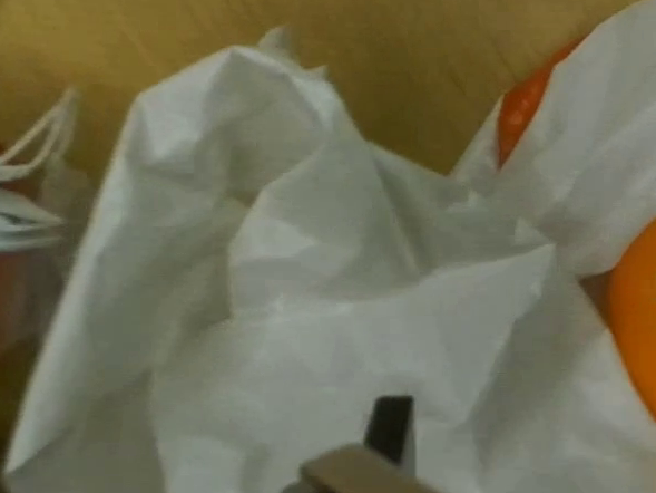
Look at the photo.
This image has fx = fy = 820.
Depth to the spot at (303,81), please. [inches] 7
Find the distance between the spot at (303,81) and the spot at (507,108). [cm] 9
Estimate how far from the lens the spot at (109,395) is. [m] 0.19
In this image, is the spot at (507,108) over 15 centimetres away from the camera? yes
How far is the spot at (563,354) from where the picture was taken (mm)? 199
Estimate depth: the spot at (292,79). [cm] 18
